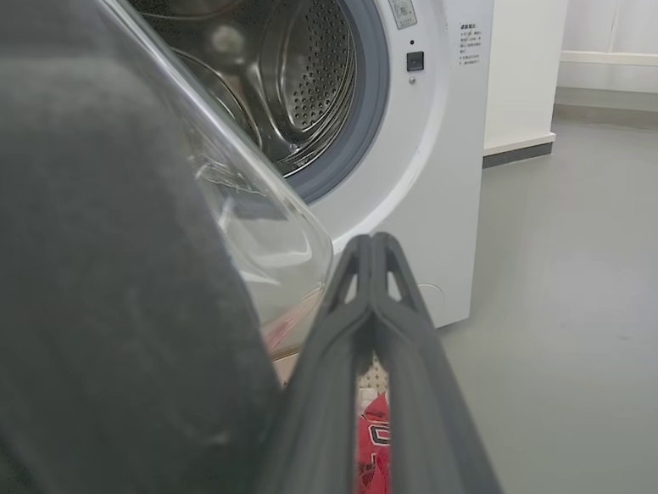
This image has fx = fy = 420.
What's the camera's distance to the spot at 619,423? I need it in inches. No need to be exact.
The spot at 619,423 sits about 22 in away.

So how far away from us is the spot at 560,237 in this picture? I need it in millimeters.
Roughly 937 mm from the viewpoint.

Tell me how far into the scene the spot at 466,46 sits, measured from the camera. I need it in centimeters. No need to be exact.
The spot at 466,46 sits about 47 cm away.

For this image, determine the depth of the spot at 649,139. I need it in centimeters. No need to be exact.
I'd estimate 132 cm.

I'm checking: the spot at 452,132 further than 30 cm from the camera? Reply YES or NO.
YES

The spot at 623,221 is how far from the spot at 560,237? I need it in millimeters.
About 187 mm.

